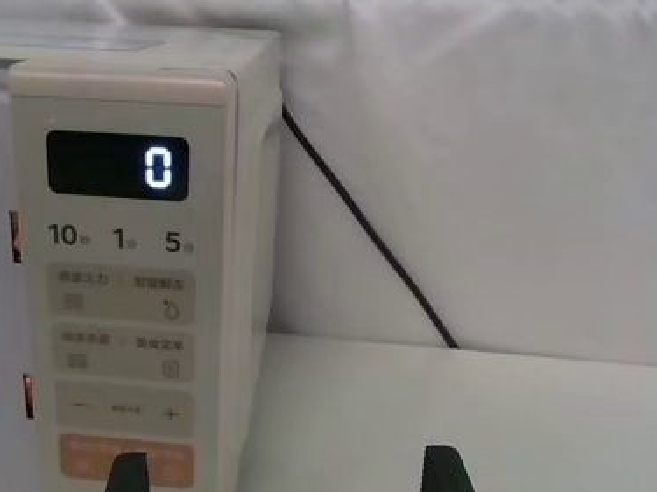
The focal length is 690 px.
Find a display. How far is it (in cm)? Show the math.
Location: (118, 165)
Edges: (48, 161), (189, 170)
Apparent span = √((189 − 48)² + (170 − 161)²) = 141 px
Physical span ≈ 5.3 cm
Distance = focal length × physical span ÷ apparent span = 690 × 5.3 ÷ 141 = 25.9 cm
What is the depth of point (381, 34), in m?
0.515
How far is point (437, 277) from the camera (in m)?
0.585
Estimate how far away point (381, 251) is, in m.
0.583
